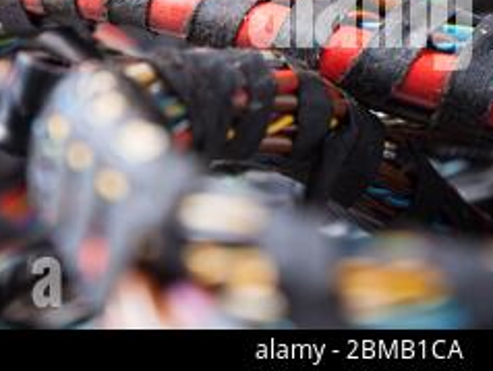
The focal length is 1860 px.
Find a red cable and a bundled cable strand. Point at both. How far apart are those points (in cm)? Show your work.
Red cable: at (334, 56), depth ≈ 46.1 cm
Bundled cable strand: at (299, 137), depth ≈ 46.9 cm
Offset in the image plane ≈ 2.2 cm
Depth offset = 46.9 - 46.1 = 0.8 cm
Straight-line distance = √(offset in the image plane² + depth offset²) = √(2.2² + 0.8²) = 2.3 cm
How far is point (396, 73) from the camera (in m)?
0.457
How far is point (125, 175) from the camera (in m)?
0.402
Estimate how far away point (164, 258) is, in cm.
40.2
